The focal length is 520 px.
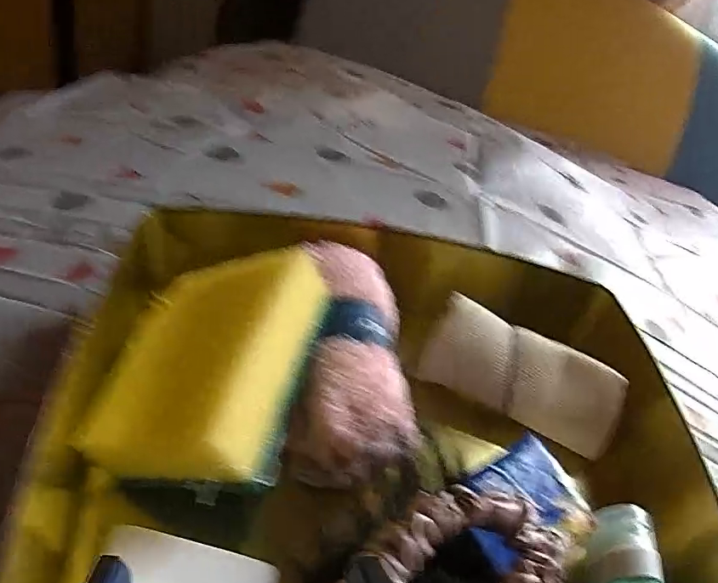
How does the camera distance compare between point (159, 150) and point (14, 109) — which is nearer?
point (159, 150)

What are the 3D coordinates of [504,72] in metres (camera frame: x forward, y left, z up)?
(0.901, -0.285, 0.418)

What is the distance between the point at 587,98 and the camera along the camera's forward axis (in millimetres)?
882

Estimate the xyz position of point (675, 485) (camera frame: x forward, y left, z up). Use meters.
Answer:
(0.214, -0.163, -0.080)

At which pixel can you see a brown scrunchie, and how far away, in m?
[453, 523], 0.147 m

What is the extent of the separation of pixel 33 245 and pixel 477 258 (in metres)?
0.27

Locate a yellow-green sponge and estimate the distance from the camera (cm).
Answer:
[202, 369], 16.7 cm

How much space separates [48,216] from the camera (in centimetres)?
31.6

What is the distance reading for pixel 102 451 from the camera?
6.29 inches

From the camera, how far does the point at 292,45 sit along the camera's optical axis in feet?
2.84

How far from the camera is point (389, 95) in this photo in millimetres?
664

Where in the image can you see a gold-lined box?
(700, 479)

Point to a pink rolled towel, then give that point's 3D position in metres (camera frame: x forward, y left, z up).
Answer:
(355, 362), at (0.202, 0.001, -0.027)

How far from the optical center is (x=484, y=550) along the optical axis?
0.463 feet

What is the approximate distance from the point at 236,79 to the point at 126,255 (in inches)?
20.27

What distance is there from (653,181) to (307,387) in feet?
2.92

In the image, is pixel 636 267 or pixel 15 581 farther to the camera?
pixel 636 267

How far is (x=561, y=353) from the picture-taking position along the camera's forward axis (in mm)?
250

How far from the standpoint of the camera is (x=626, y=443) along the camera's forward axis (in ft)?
0.84

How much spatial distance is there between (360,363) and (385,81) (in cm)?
64.9

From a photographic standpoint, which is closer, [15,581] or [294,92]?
[15,581]
